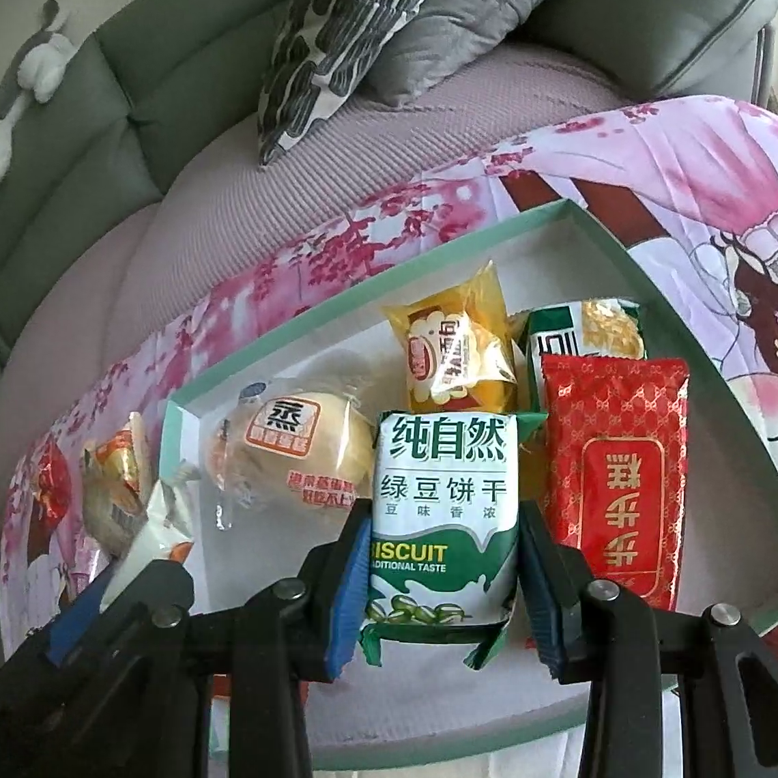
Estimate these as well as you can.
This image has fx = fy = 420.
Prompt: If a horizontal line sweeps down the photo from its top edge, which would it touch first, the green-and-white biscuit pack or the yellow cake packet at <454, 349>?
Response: The yellow cake packet.

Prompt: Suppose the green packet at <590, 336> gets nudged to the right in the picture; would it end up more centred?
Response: No.

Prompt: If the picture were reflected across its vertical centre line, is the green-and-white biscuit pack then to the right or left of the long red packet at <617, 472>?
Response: Right.

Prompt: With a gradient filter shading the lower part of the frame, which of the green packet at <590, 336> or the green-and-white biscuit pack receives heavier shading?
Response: The green-and-white biscuit pack.

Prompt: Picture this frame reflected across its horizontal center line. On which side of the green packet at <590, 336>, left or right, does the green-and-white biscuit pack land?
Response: Left.

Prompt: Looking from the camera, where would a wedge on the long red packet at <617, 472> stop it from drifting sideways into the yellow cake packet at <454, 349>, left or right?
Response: Left.

